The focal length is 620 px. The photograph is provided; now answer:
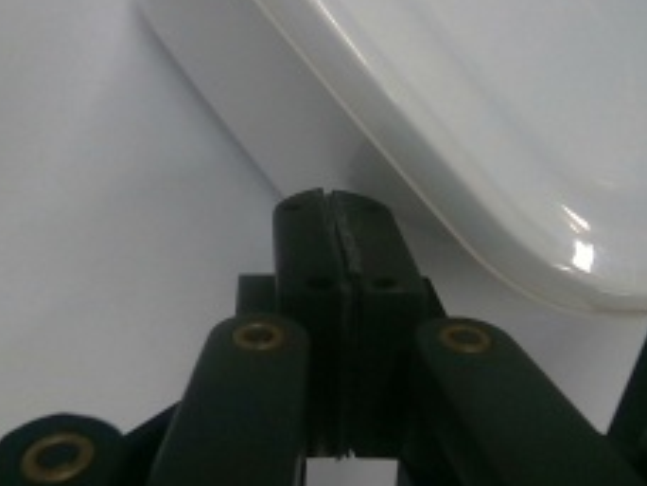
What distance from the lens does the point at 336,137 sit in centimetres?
9.9

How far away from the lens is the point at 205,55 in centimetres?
11.7

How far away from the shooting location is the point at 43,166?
125mm

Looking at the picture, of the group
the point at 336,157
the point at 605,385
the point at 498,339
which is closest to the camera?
the point at 498,339

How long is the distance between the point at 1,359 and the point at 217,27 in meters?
0.07

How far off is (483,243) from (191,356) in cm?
6.7

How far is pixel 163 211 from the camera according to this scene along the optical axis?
0.428 ft

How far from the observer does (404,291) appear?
86 millimetres

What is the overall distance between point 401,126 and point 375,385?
0.116ft

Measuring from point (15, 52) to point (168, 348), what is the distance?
72 millimetres

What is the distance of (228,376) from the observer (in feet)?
0.23

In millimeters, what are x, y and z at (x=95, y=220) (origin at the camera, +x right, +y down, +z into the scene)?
(-48, -5, 126)

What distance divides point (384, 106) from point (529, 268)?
0.03 m

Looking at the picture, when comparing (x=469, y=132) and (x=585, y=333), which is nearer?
(x=469, y=132)

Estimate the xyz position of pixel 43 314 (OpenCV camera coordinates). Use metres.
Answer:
(-0.056, 0.014, 0.118)

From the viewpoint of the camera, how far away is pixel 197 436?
0.200 ft

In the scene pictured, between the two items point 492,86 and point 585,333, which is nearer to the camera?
point 492,86

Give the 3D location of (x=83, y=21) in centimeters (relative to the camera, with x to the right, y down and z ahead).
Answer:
(-5.4, -5.0, 13.6)

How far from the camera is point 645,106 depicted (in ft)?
0.34

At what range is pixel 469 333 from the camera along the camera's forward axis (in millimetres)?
81

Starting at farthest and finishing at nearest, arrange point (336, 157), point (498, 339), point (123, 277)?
point (123, 277) > point (336, 157) > point (498, 339)

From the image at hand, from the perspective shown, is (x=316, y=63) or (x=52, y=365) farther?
(x=52, y=365)
